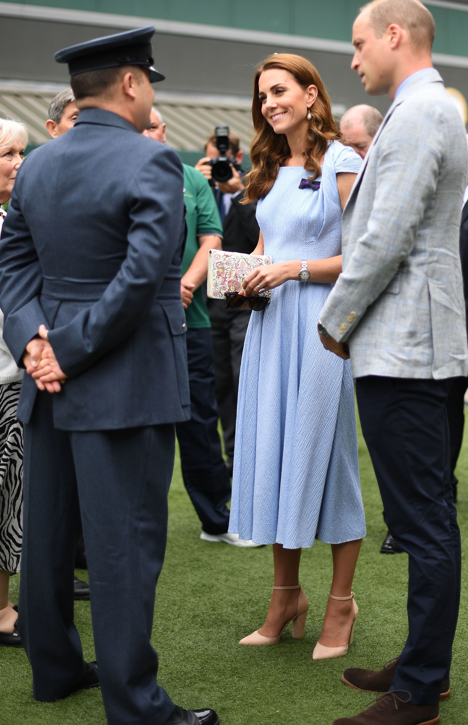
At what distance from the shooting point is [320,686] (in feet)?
6.49

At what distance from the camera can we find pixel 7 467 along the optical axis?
7.30ft

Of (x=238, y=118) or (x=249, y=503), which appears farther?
(x=238, y=118)

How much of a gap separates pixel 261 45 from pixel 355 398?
6.52m

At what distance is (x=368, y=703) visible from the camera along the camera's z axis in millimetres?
1856

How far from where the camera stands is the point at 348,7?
8.55 m

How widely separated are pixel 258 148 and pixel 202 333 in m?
1.13

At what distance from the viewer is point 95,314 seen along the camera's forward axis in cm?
149

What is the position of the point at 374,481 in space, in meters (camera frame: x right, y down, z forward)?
(0.82, 0.69, 4.30)

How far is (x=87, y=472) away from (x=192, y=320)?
1683 millimetres

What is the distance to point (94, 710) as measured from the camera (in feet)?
6.10

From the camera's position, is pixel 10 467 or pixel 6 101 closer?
pixel 10 467

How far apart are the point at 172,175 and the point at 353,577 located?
1.72 metres

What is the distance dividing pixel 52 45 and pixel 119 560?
6.89 metres

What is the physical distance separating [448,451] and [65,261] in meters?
0.99

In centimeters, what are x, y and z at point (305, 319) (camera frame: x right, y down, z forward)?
(21, -12, 212)

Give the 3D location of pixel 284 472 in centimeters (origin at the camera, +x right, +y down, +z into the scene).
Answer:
(14, 32, 211)

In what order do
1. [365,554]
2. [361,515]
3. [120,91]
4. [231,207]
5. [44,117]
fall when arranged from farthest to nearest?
1. [44,117]
2. [231,207]
3. [365,554]
4. [361,515]
5. [120,91]

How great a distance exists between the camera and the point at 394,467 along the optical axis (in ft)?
5.40

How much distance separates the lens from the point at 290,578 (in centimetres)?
225

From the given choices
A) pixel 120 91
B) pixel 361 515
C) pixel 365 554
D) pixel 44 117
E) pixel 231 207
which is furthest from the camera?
pixel 44 117

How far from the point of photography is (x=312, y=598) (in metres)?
2.63

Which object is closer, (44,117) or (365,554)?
(365,554)
